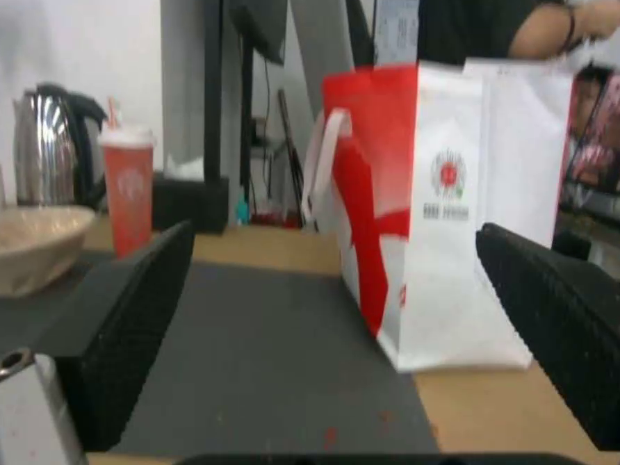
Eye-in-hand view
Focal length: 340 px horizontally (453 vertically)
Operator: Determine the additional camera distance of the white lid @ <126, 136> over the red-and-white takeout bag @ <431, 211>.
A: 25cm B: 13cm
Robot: B: 13cm
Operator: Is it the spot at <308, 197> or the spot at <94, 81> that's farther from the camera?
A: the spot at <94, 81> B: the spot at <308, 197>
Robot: A: the spot at <94, 81>
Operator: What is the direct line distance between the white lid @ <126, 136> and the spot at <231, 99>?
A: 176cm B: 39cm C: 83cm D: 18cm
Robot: C: 83cm
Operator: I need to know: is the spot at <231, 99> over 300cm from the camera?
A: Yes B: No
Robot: B: No
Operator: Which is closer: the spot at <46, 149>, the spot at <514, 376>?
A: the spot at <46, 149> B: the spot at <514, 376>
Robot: B: the spot at <514, 376>
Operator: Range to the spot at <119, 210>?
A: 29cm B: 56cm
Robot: B: 56cm
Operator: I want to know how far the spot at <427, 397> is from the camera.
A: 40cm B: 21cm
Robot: A: 40cm
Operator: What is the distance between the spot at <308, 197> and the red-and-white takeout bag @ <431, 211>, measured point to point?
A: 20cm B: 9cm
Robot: A: 20cm
